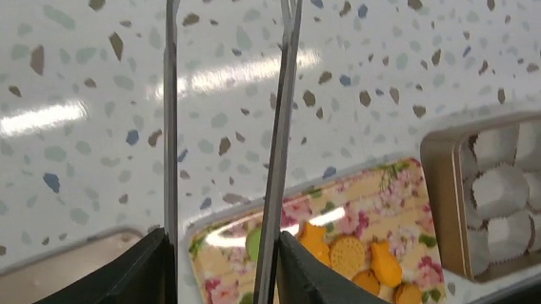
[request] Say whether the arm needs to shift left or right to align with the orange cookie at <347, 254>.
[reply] Confirmed: right.
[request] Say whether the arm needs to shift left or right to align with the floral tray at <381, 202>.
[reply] Confirmed: right.
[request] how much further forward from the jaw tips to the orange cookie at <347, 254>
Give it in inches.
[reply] That'd be 5.4 inches.
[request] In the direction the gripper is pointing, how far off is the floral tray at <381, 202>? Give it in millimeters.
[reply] The floral tray at <381, 202>: 194 millimeters.
